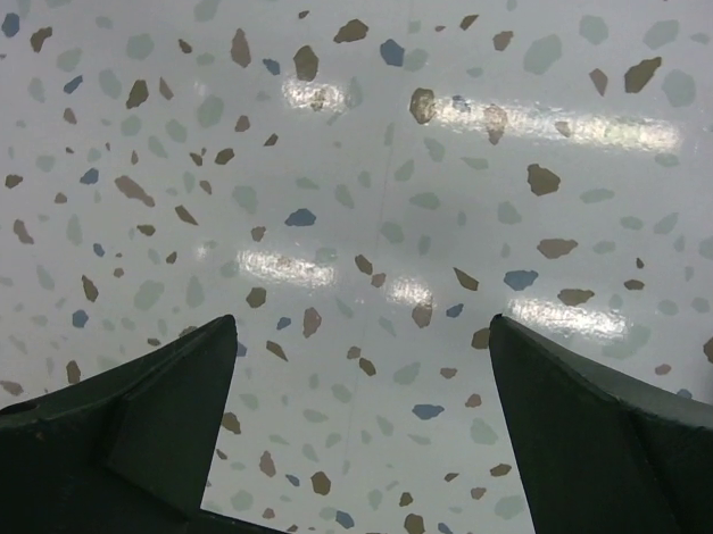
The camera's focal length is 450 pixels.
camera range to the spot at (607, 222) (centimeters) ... 24
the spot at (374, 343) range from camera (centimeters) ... 28
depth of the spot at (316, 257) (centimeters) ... 28
